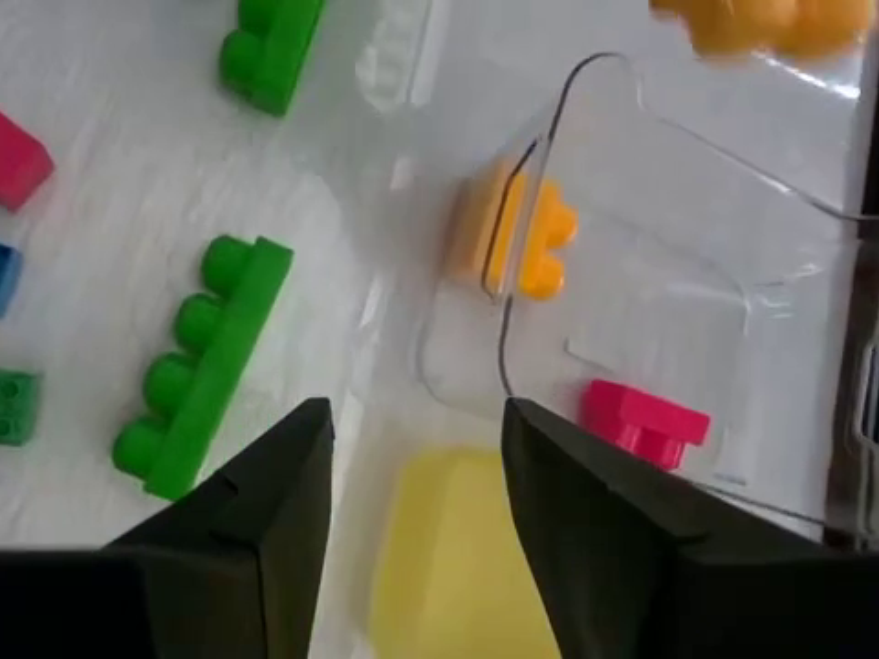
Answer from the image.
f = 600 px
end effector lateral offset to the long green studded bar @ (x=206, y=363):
Left by 3.1 inches.
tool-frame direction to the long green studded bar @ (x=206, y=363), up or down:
Down.
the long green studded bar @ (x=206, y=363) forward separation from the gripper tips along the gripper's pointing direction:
6.1 inches.
